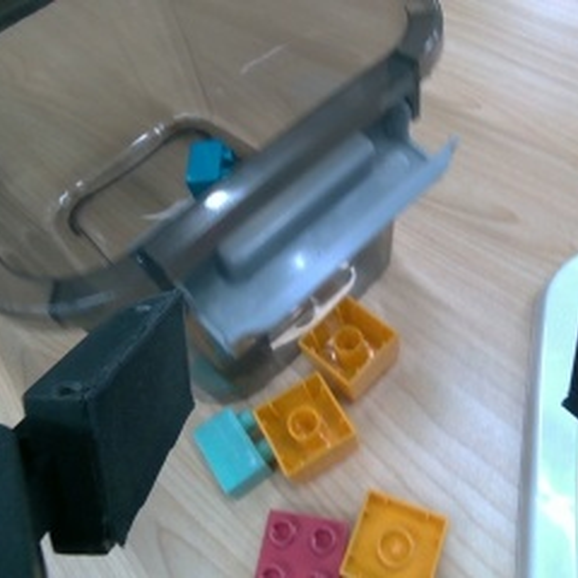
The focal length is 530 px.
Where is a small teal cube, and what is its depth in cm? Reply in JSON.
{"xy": [239, 453], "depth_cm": 21.2}
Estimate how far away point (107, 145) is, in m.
0.339
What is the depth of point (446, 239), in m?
0.273
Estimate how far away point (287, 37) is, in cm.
24.0
